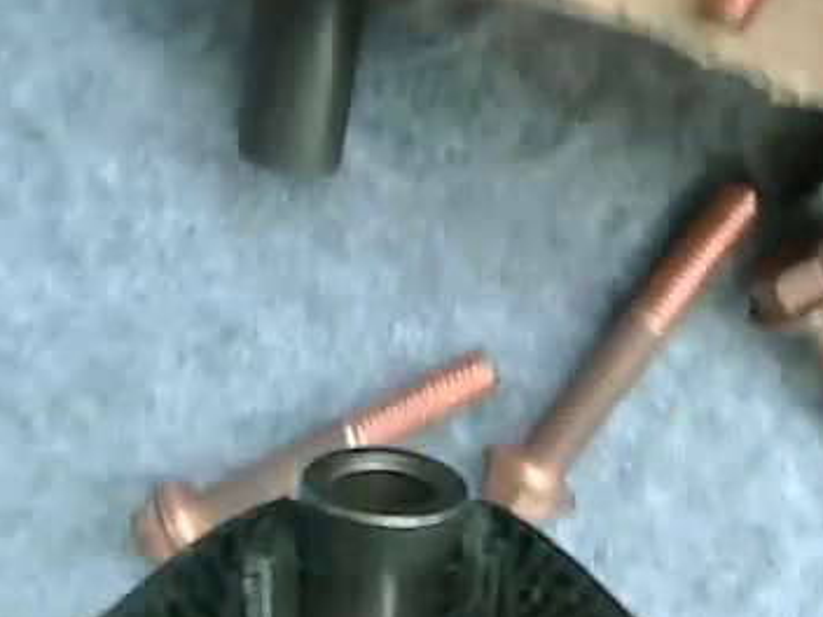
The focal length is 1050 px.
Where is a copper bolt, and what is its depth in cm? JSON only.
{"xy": [181, 512], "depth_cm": 19.9}
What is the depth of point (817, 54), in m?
0.180
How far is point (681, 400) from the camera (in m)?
0.202
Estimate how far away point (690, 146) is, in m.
0.188
